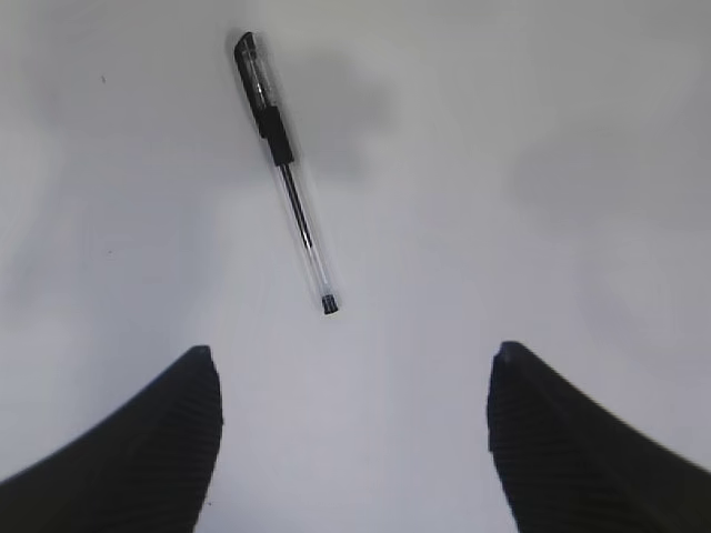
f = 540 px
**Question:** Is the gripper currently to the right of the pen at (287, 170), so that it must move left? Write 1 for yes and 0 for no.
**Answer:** 1

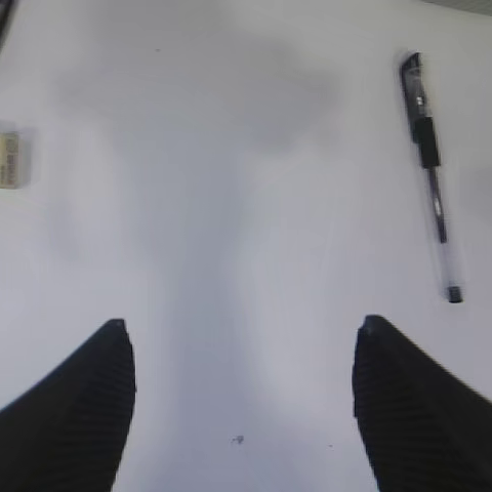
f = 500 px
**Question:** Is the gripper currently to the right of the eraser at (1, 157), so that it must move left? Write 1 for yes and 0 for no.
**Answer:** 1

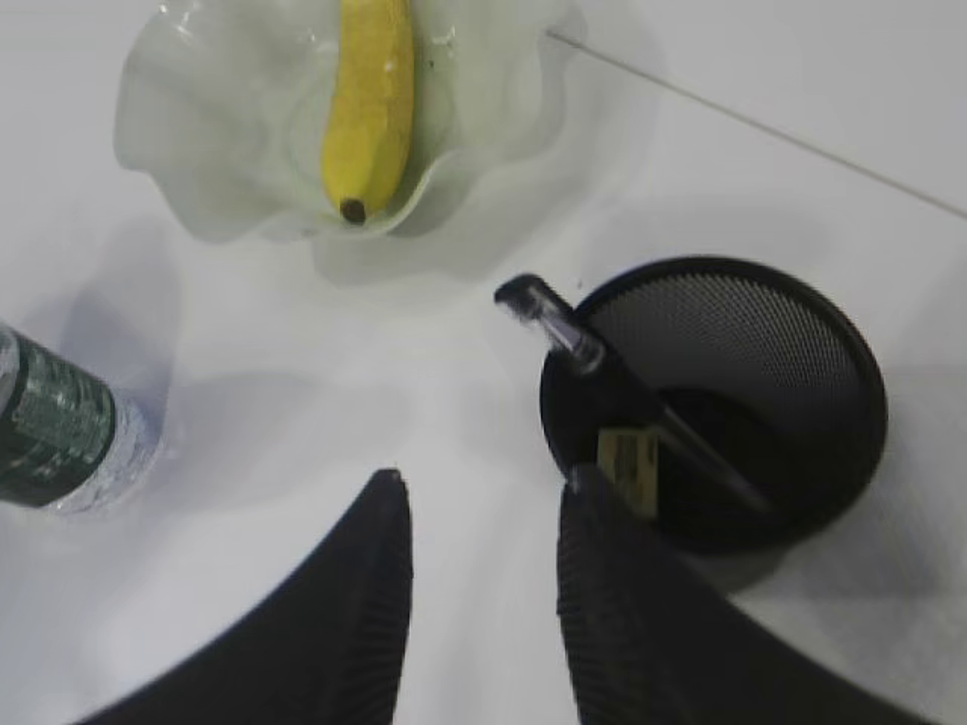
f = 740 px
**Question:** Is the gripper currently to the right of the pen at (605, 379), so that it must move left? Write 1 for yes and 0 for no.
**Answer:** 0

